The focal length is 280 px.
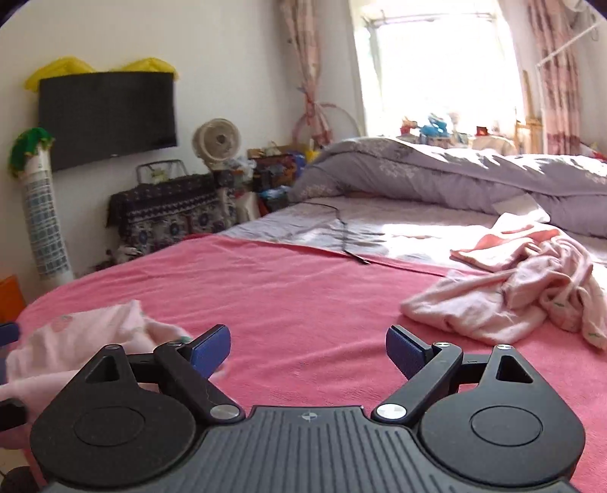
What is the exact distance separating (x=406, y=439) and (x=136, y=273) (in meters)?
0.523

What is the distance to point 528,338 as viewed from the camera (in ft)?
0.742

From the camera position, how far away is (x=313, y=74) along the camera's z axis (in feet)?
7.327

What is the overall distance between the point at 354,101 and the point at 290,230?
2161 millimetres

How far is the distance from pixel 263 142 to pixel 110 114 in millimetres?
1443

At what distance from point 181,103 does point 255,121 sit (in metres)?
0.776

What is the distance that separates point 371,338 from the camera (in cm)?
27.1

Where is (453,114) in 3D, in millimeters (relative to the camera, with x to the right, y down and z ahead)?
(1512, -1553, 2415)

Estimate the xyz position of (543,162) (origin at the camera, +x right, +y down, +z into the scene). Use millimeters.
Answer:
(781, -334, 664)

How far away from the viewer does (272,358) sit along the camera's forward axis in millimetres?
250

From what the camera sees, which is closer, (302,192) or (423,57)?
(302,192)

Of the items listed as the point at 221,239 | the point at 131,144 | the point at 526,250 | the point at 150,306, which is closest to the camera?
the point at 150,306

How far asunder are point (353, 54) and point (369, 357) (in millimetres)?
2756

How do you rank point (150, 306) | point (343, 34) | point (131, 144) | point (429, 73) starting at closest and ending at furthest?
point (150, 306)
point (131, 144)
point (343, 34)
point (429, 73)

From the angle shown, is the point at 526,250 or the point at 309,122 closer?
the point at 526,250

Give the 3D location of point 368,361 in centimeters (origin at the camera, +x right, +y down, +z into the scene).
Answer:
(5.2, 8.8, 23.7)

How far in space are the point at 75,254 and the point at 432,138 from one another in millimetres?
3179

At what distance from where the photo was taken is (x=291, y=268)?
1.497ft

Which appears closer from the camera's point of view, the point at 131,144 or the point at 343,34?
the point at 131,144

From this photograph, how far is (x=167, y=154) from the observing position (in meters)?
1.584

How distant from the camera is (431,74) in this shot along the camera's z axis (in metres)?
2.347

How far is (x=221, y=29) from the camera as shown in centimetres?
164.2

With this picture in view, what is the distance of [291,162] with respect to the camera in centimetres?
210.7
